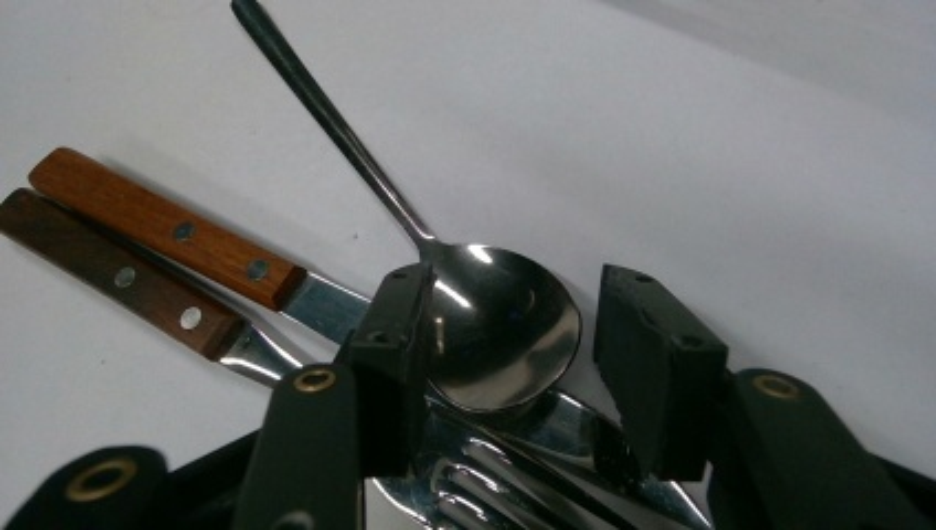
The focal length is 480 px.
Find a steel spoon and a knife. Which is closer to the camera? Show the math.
Steel spoon: at (502, 321), depth ≈ 9.3 cm
Knife: at (166, 228), depth ≈ 13.2 cm
Depths: 9.3 < 13.2
Answer: steel spoon
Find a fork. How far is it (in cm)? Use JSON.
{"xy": [113, 274], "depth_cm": 13.0}
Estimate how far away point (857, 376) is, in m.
0.10
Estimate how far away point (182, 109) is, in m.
0.17
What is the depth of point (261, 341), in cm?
12.5
